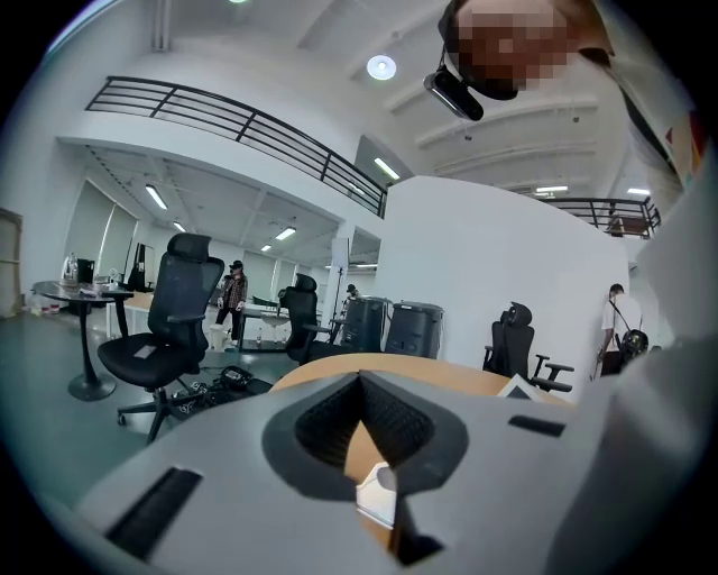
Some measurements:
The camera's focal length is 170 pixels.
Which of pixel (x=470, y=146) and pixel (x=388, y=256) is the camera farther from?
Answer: Looks like pixel (x=470, y=146).
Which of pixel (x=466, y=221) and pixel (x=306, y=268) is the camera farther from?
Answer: Looks like pixel (x=306, y=268).
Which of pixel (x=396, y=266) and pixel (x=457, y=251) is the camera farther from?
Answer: Looks like pixel (x=396, y=266).
